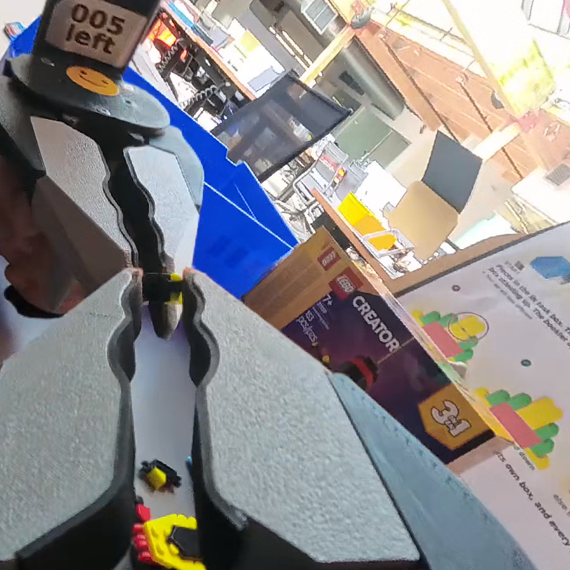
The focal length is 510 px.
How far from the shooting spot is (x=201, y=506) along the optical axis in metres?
0.074

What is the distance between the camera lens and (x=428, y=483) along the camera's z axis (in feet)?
0.262

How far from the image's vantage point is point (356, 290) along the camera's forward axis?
40.0cm

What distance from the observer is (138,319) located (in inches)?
4.89

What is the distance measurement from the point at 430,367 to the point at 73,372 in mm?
298

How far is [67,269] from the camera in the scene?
7.00 inches

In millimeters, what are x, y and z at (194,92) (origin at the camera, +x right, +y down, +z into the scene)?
(-924, -1820, 4950)

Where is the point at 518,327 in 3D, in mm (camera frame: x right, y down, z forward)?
(180, 38, 476)

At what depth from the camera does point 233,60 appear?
5116 millimetres

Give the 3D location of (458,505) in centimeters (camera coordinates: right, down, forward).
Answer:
(2.3, 3.1, 7.7)

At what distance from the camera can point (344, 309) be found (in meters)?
0.400

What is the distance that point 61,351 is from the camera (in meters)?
0.092

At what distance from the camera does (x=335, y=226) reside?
8.806ft
